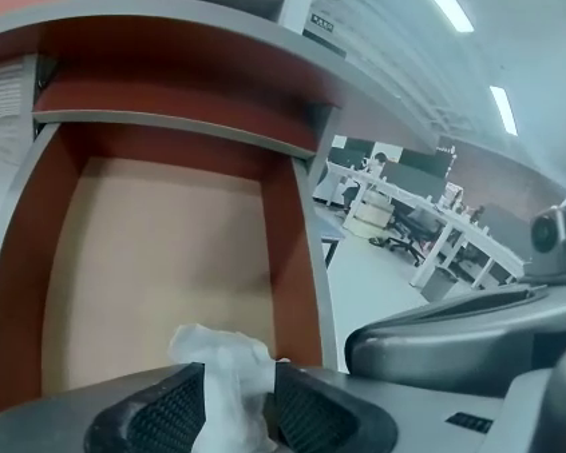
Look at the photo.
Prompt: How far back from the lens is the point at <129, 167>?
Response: about 145 millimetres

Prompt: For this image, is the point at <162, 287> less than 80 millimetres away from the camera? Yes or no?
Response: no

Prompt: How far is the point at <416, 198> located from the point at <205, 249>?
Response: about 2247 millimetres

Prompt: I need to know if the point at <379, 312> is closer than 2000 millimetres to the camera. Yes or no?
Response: yes

